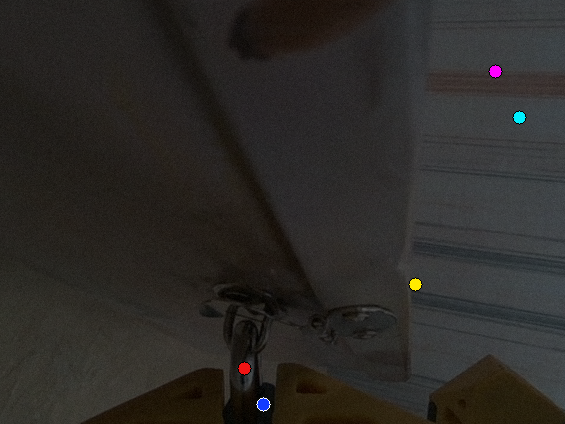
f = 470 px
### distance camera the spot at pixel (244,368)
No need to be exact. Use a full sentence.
From where the picture was taken, the spot at pixel (244,368) is about 8 cm away.

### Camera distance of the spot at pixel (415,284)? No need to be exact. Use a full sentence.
The spot at pixel (415,284) appears at a camera distance of 66 cm.

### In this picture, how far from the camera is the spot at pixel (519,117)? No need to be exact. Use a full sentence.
The camera's distance to the spot at pixel (519,117) comes out to 63 cm.

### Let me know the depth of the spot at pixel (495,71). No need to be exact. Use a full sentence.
The depth at the spot at pixel (495,71) is 63 cm.

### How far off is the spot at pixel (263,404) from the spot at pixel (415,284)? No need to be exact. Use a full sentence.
The spot at pixel (415,284) and the spot at pixel (263,404) are 62 cm apart.

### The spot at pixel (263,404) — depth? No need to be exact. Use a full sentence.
The camera sees the spot at pixel (263,404) at a depth of 8 cm.

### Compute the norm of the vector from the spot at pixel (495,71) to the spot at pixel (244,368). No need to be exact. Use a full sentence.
Taking depth into account, the spot at pixel (495,71) and the spot at pixel (244,368) are 66 cm apart.

